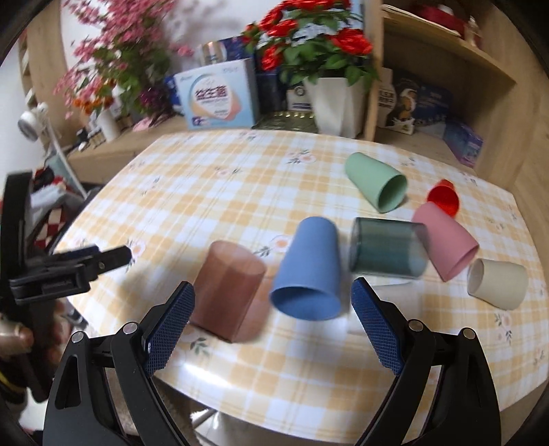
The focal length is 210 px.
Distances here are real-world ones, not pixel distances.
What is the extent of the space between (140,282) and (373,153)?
0.53 m

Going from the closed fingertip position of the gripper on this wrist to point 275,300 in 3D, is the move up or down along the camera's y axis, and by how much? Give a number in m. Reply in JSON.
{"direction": "down", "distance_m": 0.038}

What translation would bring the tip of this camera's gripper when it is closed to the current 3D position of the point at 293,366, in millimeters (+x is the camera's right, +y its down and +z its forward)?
(23, 108, 54)

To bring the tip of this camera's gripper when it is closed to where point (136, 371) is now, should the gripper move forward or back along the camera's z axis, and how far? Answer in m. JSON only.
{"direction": "back", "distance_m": 0.083}

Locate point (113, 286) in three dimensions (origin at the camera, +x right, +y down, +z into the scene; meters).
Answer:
(-0.250, 0.094, 0.259)

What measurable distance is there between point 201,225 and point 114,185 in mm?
370

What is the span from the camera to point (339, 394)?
0.16 meters

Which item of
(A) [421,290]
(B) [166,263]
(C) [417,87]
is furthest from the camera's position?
(C) [417,87]

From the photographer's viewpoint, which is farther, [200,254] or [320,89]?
[320,89]

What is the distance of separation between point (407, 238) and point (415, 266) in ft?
0.12

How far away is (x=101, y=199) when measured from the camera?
42.5 centimetres

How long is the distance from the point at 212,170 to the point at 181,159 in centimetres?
12.7

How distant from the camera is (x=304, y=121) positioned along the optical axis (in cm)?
64.5

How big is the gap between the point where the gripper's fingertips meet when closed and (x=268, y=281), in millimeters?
130

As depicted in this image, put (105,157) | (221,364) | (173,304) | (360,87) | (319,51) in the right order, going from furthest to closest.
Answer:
(105,157), (360,87), (319,51), (221,364), (173,304)

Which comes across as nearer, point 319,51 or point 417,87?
point 319,51

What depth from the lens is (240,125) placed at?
0.65m

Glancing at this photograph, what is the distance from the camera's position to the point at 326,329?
207 mm

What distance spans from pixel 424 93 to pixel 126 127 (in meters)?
1.56

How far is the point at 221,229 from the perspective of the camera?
319mm

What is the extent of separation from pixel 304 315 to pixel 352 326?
0.187 ft

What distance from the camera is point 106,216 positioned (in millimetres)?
374

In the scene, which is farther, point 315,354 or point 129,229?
point 129,229

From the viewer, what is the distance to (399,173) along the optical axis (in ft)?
0.88

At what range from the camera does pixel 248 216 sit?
0.33 m

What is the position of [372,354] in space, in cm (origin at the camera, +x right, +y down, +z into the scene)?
(11.0, 13.8, 18.0)

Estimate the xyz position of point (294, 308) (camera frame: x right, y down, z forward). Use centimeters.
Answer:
(2.5, 8.9, 21.9)
